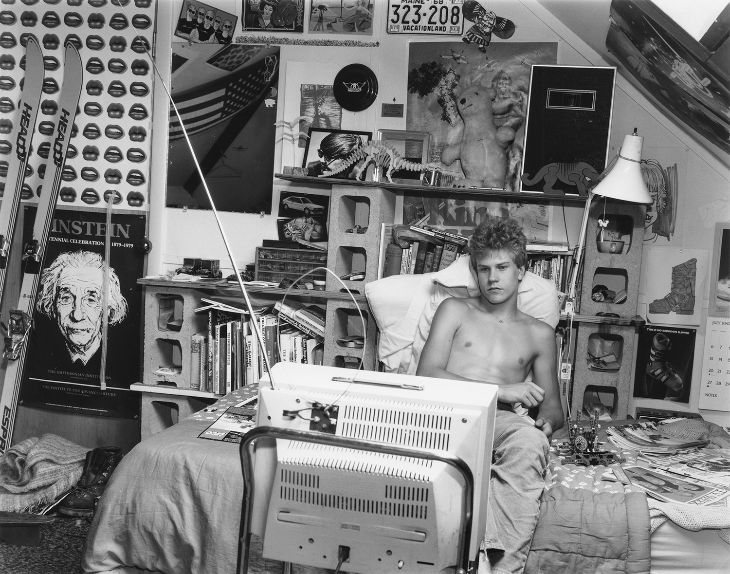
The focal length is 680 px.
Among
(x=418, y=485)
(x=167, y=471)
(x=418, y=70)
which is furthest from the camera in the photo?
(x=418, y=70)

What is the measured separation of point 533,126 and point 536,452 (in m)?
1.49

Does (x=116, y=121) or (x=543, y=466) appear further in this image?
(x=116, y=121)

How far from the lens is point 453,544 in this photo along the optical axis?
3.88ft

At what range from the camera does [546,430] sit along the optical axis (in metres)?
2.30

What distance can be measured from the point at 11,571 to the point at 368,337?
1568mm

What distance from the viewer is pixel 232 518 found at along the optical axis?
1.88 m

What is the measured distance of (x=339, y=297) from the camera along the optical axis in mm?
2906

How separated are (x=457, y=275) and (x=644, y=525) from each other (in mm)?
1206

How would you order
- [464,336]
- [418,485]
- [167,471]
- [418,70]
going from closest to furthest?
[418,485]
[167,471]
[464,336]
[418,70]

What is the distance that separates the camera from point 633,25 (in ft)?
8.00

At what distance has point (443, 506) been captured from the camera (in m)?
1.16

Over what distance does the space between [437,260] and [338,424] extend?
181 cm

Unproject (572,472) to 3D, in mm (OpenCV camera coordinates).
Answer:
(637, 572, 2102)

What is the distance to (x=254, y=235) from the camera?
329cm

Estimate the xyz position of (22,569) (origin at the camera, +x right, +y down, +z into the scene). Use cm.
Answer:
(-116, 96, 232)

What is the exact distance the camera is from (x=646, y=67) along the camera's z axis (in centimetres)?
264

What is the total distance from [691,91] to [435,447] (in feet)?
6.28

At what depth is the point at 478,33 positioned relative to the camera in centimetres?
302

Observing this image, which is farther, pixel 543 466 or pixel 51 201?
pixel 51 201

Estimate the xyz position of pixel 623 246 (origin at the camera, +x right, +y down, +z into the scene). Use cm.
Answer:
(108, -17, 286)

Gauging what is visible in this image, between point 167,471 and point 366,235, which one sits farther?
point 366,235

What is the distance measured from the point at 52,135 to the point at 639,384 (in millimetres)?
3002
